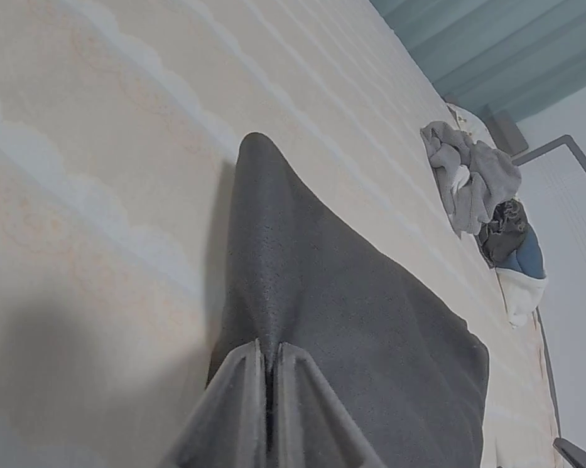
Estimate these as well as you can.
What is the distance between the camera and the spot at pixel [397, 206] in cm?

Roughly 31.6 cm from the viewpoint.

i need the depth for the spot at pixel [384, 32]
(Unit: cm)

Somewhere near 81.2 cm.

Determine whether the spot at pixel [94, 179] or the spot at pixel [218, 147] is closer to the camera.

Going with the spot at pixel [94, 179].

